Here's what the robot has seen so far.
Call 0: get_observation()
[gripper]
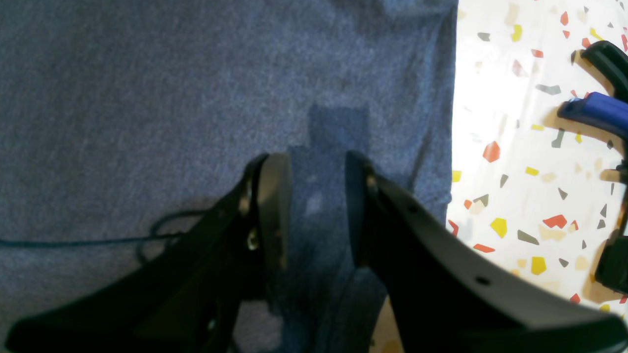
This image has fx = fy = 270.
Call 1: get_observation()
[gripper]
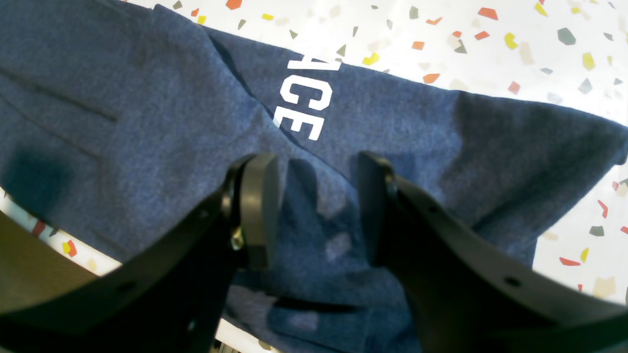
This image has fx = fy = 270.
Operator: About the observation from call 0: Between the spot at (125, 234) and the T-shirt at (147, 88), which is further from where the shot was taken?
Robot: the T-shirt at (147, 88)
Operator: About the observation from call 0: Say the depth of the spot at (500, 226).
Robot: 7.6 inches
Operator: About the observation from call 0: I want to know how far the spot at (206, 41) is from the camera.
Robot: 6.6 inches
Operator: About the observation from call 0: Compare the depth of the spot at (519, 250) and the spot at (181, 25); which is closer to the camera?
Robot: the spot at (181, 25)
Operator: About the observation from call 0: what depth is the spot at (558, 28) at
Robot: 8.3 inches
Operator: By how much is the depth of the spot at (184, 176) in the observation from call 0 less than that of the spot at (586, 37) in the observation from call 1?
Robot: 2.0 inches
